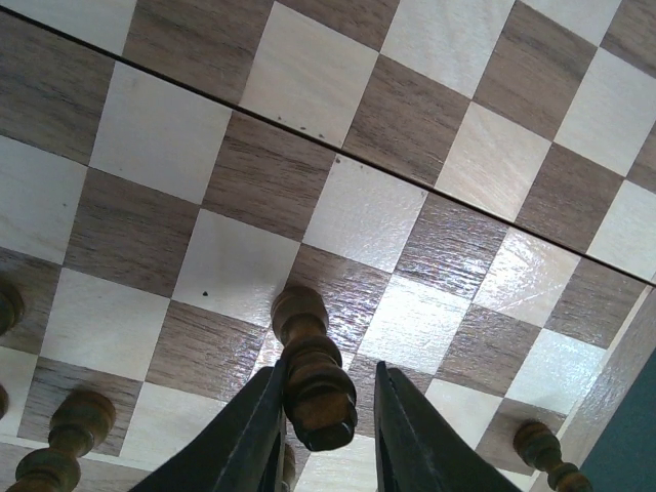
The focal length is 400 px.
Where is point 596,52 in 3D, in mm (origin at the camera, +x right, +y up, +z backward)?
(80, 59, -119)

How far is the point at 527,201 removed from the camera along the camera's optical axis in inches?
5.03

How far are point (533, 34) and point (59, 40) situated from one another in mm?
127

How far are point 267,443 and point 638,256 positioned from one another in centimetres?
14.1

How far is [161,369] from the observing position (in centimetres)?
12.5

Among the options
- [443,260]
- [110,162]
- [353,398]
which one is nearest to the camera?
[353,398]

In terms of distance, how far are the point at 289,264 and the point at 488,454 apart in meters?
0.110

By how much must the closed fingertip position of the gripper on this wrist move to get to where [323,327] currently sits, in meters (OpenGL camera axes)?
(-0.002, 0.011, -0.015)

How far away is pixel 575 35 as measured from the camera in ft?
0.383

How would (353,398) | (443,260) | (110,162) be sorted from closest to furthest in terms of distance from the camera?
1. (353,398)
2. (110,162)
3. (443,260)

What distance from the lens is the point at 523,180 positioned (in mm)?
126

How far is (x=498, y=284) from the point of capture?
134 mm

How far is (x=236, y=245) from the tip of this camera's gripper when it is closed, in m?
0.049

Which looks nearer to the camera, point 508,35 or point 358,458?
point 508,35

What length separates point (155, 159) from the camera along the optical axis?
0.108m

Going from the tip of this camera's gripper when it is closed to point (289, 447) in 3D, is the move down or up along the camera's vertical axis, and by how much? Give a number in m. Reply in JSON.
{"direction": "down", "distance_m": 0.037}

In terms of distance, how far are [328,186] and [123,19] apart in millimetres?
66

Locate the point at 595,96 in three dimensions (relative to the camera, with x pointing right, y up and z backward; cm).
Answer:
(8.2, 4.7, -12.2)

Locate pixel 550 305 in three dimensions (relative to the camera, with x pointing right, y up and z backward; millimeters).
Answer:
(78, -20, -140)

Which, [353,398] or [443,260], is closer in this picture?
[353,398]

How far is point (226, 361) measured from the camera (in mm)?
127

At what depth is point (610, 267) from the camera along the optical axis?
0.457ft

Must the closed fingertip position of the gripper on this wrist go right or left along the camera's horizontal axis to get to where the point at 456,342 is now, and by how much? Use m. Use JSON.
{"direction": "right", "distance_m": 0.043}

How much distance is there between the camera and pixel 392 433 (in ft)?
0.237

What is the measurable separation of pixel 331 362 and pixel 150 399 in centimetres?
7.2

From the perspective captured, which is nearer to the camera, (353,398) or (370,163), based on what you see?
(353,398)

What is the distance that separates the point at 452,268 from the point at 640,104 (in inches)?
3.07
